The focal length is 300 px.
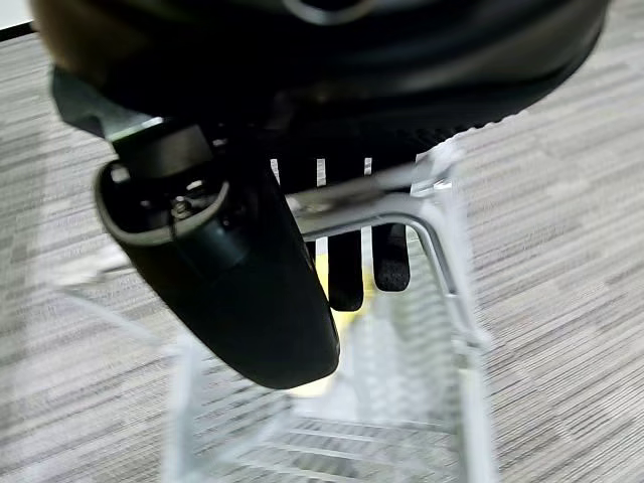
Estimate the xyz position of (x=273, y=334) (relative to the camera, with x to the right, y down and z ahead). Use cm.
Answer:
(-1.1, 1.9, 6.8)

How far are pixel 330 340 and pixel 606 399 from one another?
700 mm

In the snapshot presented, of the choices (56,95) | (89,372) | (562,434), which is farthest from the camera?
(89,372)

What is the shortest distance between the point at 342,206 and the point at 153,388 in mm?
626

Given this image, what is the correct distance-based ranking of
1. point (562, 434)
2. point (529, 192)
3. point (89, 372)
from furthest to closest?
point (529, 192) → point (89, 372) → point (562, 434)

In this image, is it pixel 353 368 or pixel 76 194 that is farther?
pixel 76 194

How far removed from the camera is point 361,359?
56.0 cm

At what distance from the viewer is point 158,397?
555mm

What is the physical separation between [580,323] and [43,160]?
149.3cm

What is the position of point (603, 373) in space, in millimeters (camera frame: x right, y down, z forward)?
(511, 223, 542)

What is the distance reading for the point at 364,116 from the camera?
54mm

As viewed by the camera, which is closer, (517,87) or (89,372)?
(517,87)

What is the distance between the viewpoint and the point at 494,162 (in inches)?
33.69

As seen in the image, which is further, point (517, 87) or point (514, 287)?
point (514, 287)

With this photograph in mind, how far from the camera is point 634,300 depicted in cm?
61.2

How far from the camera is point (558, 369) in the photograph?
0.550 meters

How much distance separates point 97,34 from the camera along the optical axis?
4.1 cm

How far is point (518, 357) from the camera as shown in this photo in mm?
565

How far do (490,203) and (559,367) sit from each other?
401 millimetres

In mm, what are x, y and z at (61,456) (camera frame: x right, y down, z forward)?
(-442, 351, 509)

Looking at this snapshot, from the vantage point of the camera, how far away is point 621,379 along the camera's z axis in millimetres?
535

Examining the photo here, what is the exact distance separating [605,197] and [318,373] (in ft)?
3.304

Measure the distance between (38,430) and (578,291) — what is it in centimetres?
107.2
